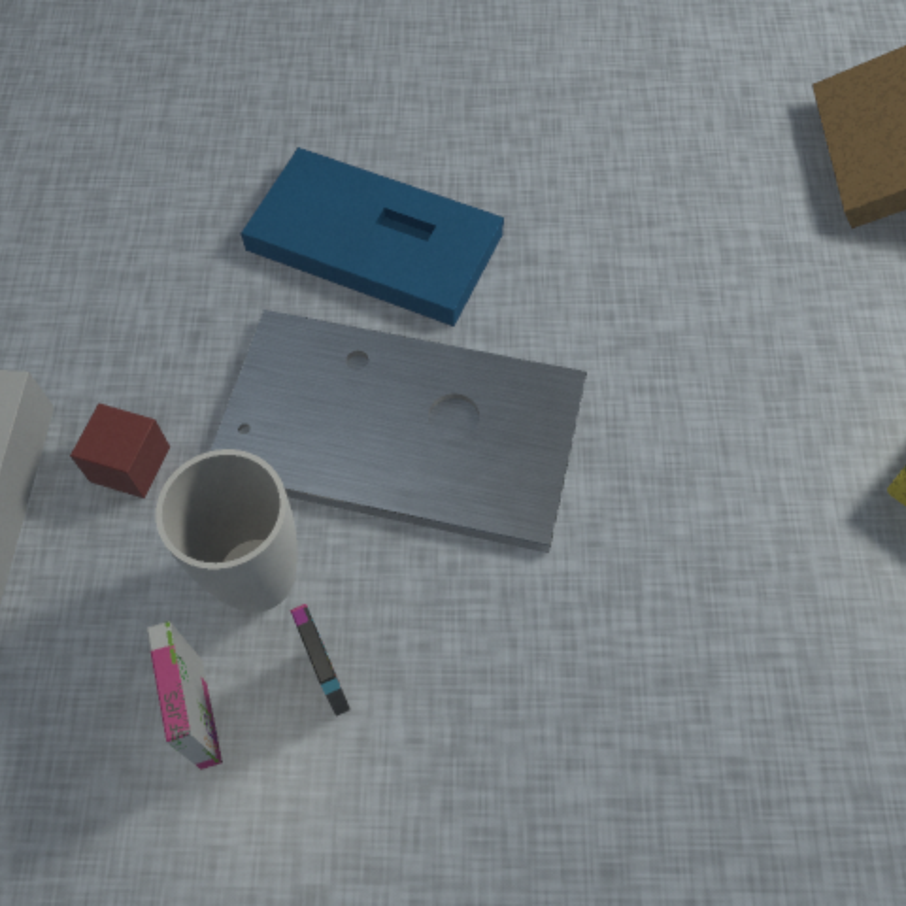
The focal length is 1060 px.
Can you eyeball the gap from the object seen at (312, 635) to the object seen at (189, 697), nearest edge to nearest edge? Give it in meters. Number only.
0.048

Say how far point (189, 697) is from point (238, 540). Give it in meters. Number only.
0.093

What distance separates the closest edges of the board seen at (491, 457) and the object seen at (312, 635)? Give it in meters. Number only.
0.067

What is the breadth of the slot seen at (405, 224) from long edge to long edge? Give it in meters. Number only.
0.012

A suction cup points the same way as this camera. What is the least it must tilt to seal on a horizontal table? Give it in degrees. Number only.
27

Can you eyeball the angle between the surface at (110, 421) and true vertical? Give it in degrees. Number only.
90

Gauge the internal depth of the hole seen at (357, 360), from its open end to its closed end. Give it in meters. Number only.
0.005

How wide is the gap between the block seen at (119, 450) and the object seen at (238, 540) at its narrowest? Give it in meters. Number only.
0.047

